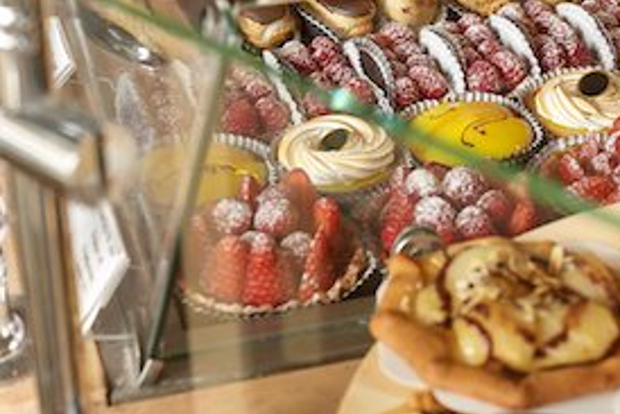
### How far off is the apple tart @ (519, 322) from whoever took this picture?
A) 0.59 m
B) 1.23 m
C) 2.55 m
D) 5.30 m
B

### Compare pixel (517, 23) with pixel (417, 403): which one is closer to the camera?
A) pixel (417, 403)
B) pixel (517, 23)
A

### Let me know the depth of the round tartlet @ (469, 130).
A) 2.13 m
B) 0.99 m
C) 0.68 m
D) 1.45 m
D

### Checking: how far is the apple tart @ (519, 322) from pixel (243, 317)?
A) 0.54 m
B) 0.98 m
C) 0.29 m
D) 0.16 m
D

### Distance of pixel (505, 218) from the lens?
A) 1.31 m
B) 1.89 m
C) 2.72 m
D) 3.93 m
A

